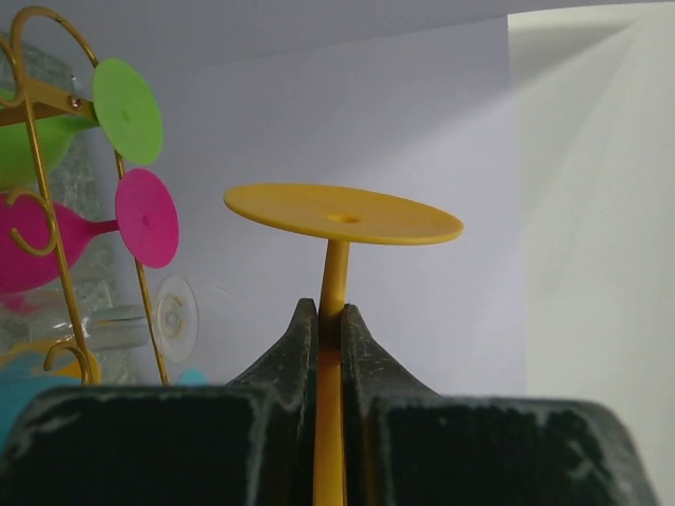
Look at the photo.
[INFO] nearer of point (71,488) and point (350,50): Point (71,488).
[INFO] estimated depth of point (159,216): 32.1 cm.
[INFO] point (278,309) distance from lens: 89.2 cm.
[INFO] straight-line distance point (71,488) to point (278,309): 87.3 cm.
